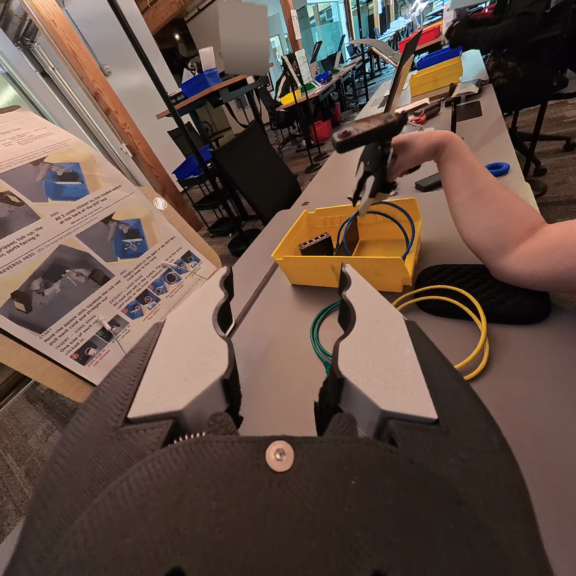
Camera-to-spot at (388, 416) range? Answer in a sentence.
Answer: The distance from the camera to the spot at (388, 416) is 61 millimetres.
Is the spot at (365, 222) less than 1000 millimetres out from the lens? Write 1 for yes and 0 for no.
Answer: 1
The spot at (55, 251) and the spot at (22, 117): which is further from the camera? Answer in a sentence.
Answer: From the camera's viewpoint, the farther of the spot at (55, 251) and the spot at (22, 117) is the spot at (22, 117).
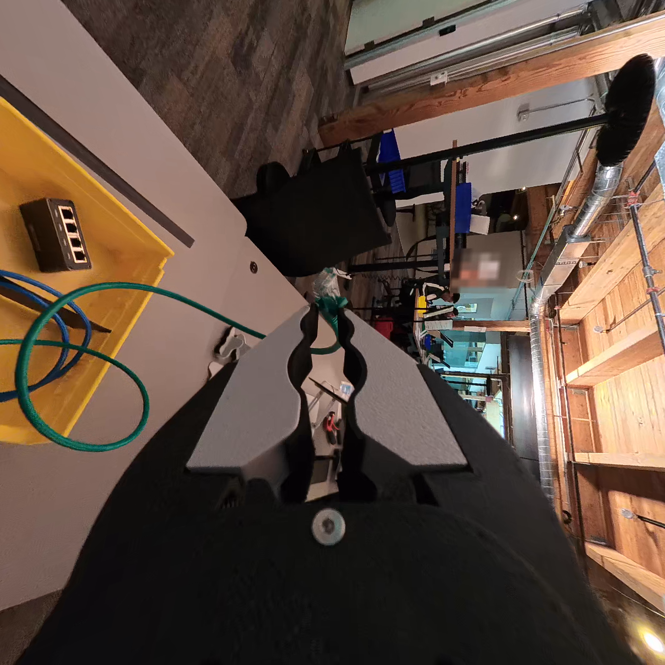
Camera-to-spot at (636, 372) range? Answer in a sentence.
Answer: The distance from the camera to the spot at (636, 372) is 3665 millimetres.
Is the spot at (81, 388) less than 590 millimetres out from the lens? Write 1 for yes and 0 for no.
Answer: 1
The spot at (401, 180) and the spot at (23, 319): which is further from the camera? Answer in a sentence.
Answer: From the camera's viewpoint, the farther of the spot at (401, 180) and the spot at (23, 319) is the spot at (401, 180).
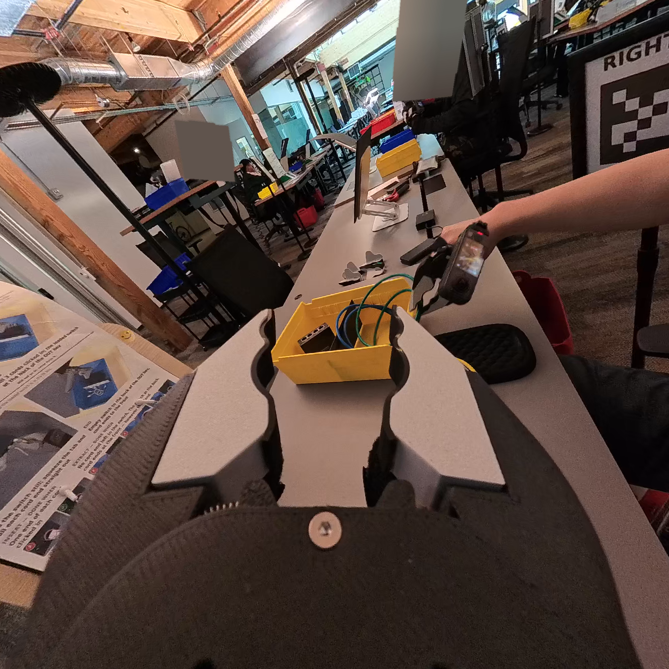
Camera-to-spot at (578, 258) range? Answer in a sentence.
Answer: The distance from the camera to the spot at (578, 258) is 1539 millimetres.
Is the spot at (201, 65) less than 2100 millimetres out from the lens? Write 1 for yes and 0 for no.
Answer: 0
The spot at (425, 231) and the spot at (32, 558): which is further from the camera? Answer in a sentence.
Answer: From the camera's viewpoint, the farther of the spot at (425, 231) and the spot at (32, 558) is the spot at (425, 231).
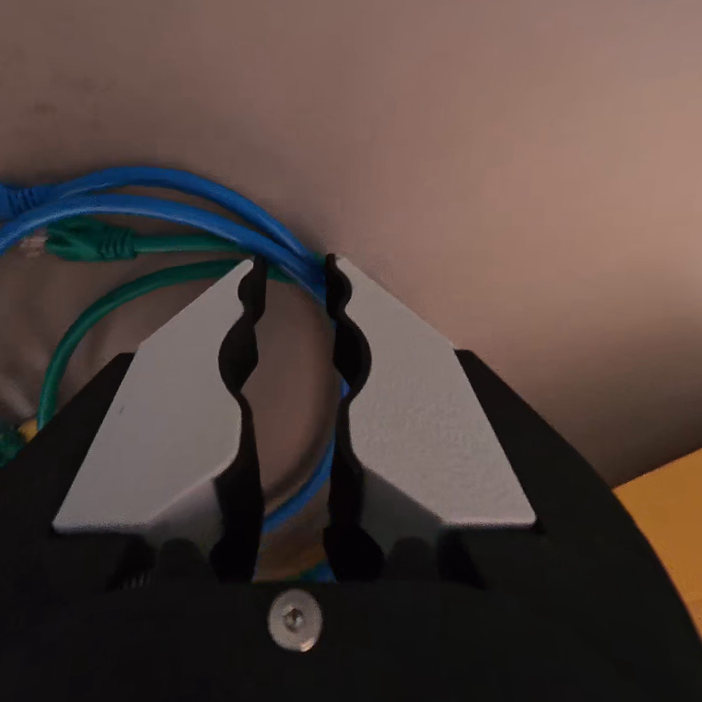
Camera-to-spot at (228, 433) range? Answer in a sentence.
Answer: The distance from the camera to the spot at (228, 433) is 78 millimetres.
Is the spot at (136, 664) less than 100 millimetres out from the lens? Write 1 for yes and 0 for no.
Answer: 1
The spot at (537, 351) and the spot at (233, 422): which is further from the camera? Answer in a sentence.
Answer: From the camera's viewpoint, the farther of the spot at (537, 351) and the spot at (233, 422) is the spot at (537, 351).
